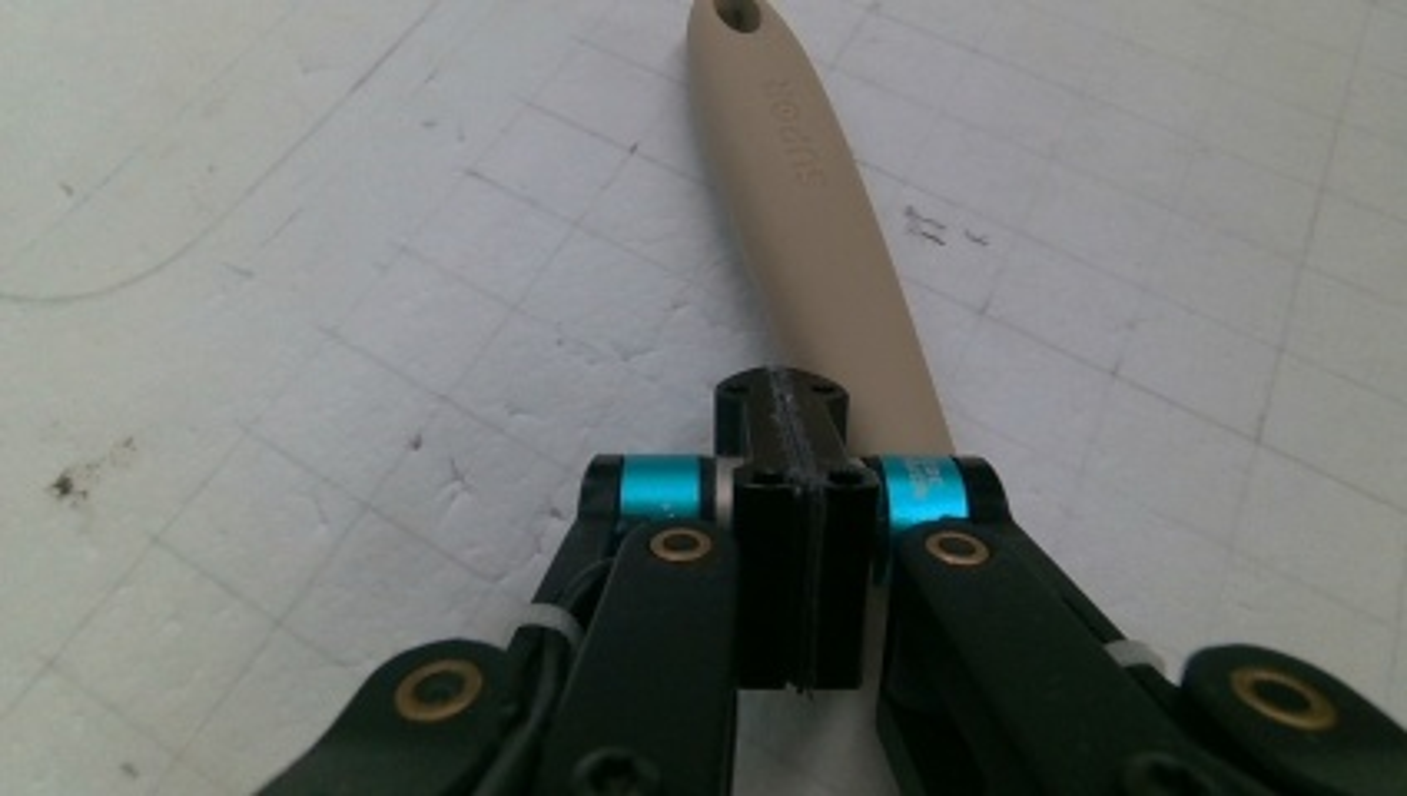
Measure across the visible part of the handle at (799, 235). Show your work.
Physical size ≈ 2.0 cm
Opposite edges: (745, 257), (872, 208)
Size in pixels = √((872 − 745)² + (257 − 208)²) = 136 px
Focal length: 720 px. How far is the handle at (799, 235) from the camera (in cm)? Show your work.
Depth = focal length × physical size ÷ size in pixels = 720 × 2.0 ÷ 136 = 10.6 cm
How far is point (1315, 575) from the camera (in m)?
0.108
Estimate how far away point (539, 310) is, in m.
0.122
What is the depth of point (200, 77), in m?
0.141
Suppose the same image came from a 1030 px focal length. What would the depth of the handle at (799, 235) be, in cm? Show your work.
Depth = focal length × physical size ÷ size in pixels = 1030 × 2.0 ÷ 136 = 15.1 cm
